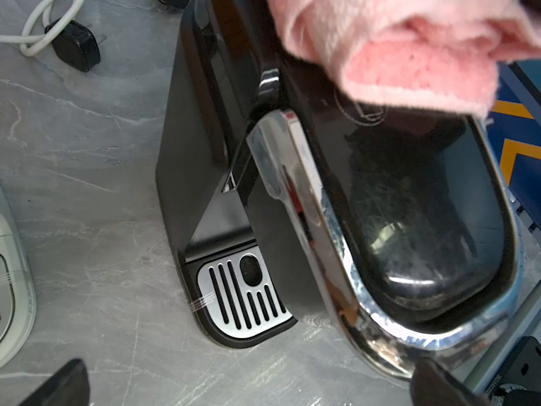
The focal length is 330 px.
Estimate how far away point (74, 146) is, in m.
0.322
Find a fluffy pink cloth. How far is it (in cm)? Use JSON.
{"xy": [387, 7], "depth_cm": 8.9}
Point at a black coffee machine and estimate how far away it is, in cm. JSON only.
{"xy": [335, 203], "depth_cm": 10.9}
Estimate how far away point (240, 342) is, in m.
0.287
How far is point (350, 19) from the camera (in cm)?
9.1
